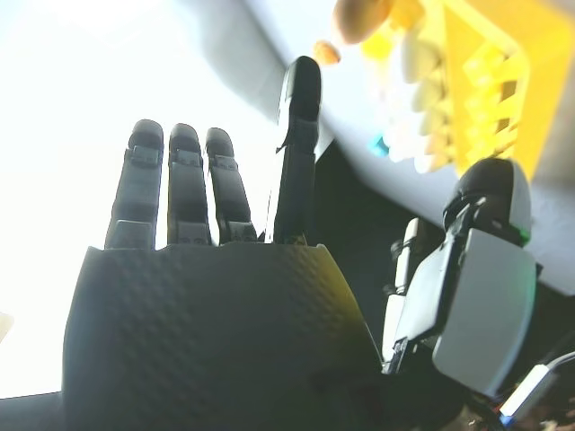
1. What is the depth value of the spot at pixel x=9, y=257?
Depth: 41.6 centimeters.
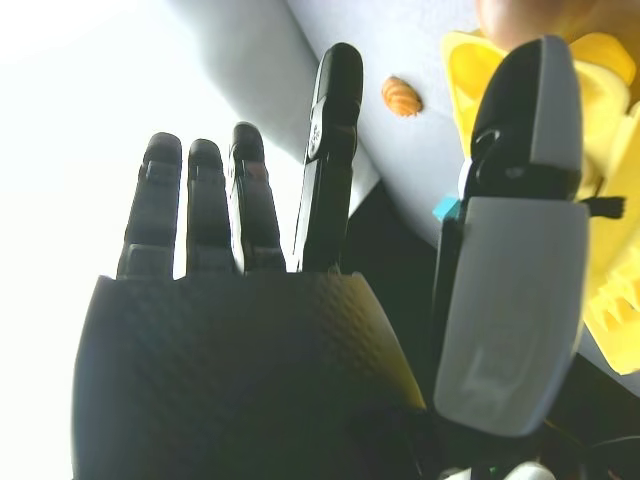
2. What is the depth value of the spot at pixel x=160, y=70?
Depth: 31.6 centimeters.
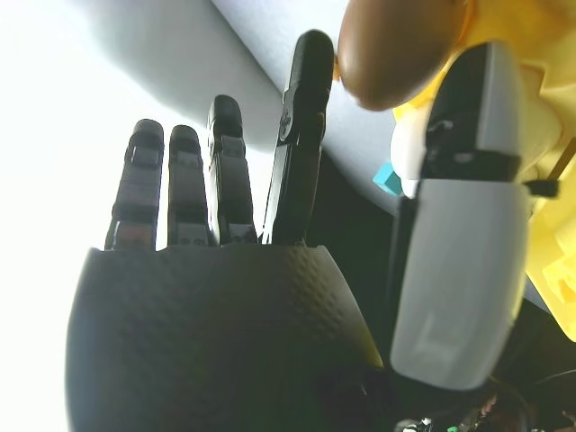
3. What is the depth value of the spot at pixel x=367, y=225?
Depth: 74.2 centimeters.
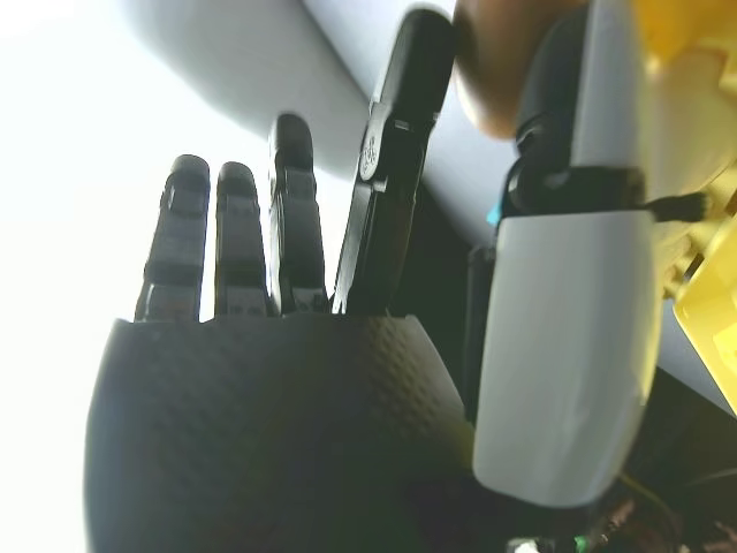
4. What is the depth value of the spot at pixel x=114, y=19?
Depth: 24.7 centimeters.
